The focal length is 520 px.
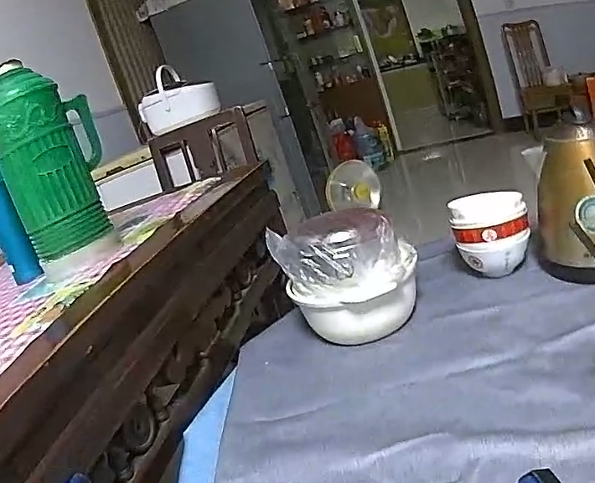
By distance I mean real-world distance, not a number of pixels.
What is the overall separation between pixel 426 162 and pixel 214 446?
3.967 meters

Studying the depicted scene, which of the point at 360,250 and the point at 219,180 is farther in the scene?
the point at 219,180

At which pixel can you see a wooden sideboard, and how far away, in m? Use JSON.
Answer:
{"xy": [33, 356], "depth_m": 0.442}

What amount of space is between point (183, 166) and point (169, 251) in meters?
1.221

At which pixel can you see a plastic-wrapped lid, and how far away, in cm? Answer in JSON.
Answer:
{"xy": [352, 289], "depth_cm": 63.3}

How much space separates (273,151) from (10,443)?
8.080 ft

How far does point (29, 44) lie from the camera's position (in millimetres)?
1929

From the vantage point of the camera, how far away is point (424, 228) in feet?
9.255

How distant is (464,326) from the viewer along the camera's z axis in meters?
0.636

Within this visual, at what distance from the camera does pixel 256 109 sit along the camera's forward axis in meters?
2.584

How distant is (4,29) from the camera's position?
1774 millimetres

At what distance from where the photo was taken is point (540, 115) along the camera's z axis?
4297 mm

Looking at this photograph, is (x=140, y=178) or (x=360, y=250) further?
(x=140, y=178)

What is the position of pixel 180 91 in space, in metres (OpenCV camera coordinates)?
(-0.461, -0.612, 1.978)

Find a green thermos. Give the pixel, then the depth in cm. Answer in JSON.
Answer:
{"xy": [42, 172], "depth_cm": 66.2}

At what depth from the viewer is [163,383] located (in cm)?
61.3

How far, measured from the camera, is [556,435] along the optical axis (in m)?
0.408

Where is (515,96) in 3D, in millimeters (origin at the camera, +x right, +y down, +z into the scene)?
(2025, -1431, 4438)

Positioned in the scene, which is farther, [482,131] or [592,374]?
[482,131]

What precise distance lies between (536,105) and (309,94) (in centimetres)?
207.6
